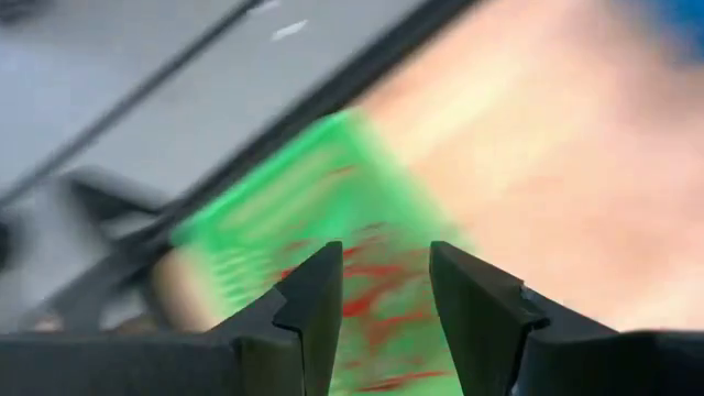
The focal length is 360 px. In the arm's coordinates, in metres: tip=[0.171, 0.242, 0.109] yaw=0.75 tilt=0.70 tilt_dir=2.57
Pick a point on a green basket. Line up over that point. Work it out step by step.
Green basket: at (323, 194)
Going straight down, the gripper lands at: (410, 292)
Offset right in the image ~ -0.052 m
Offset up in the image ~ 0.063 m
Image right, in the arm's axes = (cos(yaw), sin(yaw)) = (cos(0.75), sin(0.75)) = (0.732, 0.682)
Image up, in the arm's axes = (-sin(yaw), cos(yaw)) = (-0.682, 0.732)
Move = offset right * image right + offset up * image up = -0.052 * (0.732, 0.682) + 0.063 * (-0.682, 0.732) = (-0.081, 0.011) m
Goal = tip + move = (0.171, 0.242) + (-0.081, 0.011) = (0.090, 0.253) m
Distance to move = sqrt((-0.081)**2 + 0.011**2) = 0.082 m
Lined up before moving (within 0.02 m)? 0.082 >= 0.02, so no
